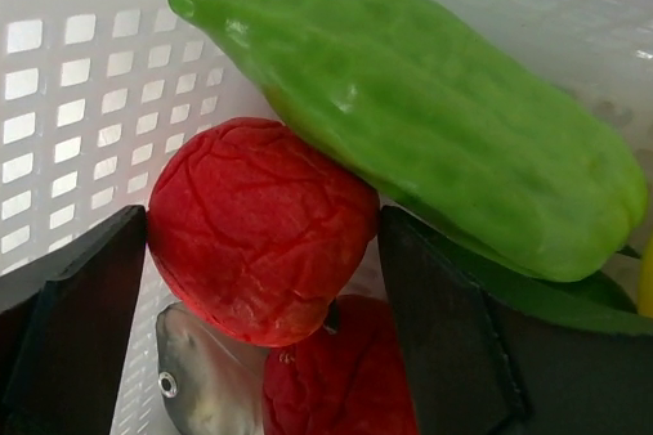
If I drag the green gourd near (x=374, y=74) straight away from the wrinkled red fruit near (x=263, y=228), which way does it move in the image, left or right?

right

Sweeping upward from the bottom border of the picture, would the wrinkled red fruit near (x=263, y=228) be reached after the green gourd?

no

Which piece, left or right, would the green gourd land in if the picture were sliced top to bottom at a point between the green gourd and the wrinkled red fruit near (x=263, y=228)?

right

A horizontal line sweeps up the photo from the bottom edge. Which of the wrinkled red fruit near (x=263, y=228) or the green gourd does it touch first?

the wrinkled red fruit

